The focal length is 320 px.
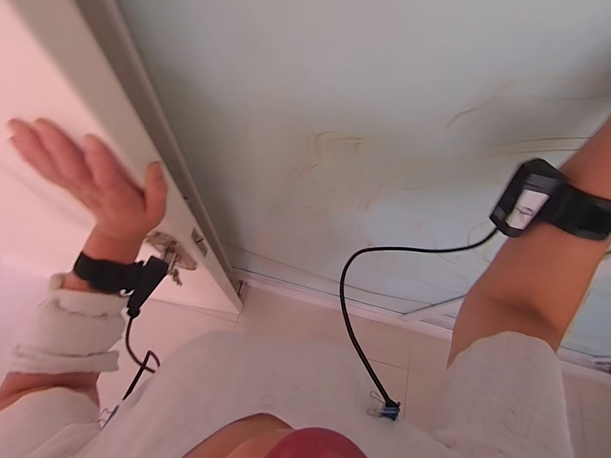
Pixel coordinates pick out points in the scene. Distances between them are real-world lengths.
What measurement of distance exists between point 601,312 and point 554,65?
1.062 meters

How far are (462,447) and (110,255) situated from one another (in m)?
0.395

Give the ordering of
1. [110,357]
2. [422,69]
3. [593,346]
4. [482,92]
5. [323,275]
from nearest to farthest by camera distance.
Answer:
[110,357], [482,92], [422,69], [323,275], [593,346]

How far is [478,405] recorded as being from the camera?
0.825 ft

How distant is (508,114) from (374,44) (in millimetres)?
269

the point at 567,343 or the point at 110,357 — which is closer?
the point at 110,357

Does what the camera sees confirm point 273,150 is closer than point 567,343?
Yes

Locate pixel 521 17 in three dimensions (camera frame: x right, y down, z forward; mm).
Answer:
(303, -298, 445)

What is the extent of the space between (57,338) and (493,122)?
0.633m

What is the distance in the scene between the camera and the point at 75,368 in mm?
353

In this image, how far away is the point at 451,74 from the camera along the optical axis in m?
0.522

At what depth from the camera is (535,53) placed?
0.433 m

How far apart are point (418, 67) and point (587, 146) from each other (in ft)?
1.163

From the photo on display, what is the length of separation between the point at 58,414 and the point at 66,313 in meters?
0.102

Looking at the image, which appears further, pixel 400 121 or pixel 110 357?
pixel 400 121

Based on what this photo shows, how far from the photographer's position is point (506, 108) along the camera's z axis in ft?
1.490

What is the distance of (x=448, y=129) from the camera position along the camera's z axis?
535mm

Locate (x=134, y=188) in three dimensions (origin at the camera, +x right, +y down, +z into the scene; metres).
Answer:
(-0.178, -0.042, 0.329)

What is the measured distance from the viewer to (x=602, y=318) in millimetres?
1073

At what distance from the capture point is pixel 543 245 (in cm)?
29.4

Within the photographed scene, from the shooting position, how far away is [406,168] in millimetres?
608

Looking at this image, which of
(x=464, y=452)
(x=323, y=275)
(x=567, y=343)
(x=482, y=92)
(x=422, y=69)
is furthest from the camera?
(x=567, y=343)

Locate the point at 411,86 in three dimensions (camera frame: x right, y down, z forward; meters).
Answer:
(0.190, -0.257, 0.570)
